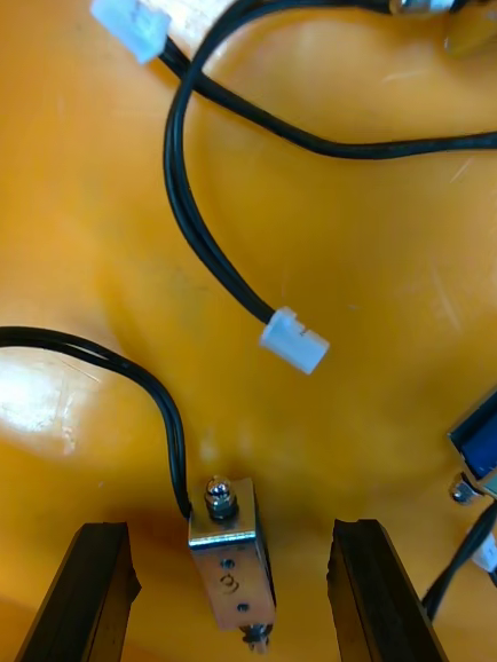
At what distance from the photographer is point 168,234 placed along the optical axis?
7.7 centimetres

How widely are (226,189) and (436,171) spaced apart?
1.36 inches

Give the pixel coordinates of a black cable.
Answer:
[178, 436]

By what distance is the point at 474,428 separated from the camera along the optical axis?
3.54 inches

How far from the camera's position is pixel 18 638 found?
0.371 feet

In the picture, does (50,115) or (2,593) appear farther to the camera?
(2,593)

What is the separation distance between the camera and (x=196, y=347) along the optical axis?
0.09 metres

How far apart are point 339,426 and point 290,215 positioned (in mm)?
45

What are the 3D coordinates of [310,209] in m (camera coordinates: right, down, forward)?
(0.011, -0.021, 0.076)

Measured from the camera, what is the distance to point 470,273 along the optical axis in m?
0.08

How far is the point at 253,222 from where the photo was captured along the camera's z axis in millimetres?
77

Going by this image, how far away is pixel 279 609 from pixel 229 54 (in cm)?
12.5

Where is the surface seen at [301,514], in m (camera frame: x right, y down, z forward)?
(0.012, 0.042, 0.104)

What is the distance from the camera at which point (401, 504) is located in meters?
0.10

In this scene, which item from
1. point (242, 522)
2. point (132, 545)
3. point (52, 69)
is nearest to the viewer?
point (52, 69)

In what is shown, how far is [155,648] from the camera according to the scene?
4.88 inches

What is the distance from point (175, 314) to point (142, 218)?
0.02 meters
